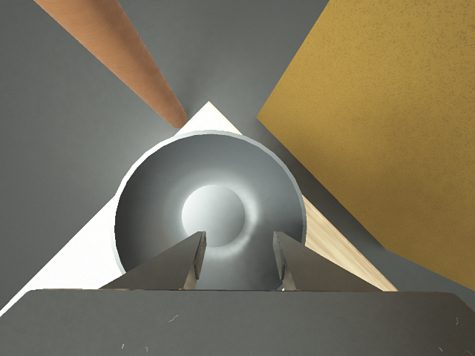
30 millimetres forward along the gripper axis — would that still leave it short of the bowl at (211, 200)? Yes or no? Yes.
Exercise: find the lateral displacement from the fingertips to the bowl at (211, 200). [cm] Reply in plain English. With respect to the gripper tips, the lateral displacement of the bowl at (211, 200) is 2.6 centimetres left.
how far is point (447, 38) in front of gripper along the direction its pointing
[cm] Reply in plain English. Ignoring sideways offset, point (447, 38) is ahead of the fingertips along the tool axis by 19.5 centimetres.
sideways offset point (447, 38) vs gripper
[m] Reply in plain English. Taken left-right from the claw, point (447, 38) is located 0.241 metres right.
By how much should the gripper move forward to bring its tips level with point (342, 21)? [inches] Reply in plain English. The forward distance from the fingertips along the approach axis to point (342, 21) is 11.6 inches.
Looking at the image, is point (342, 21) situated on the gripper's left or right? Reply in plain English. In this image, point (342, 21) sits on the gripper's right.
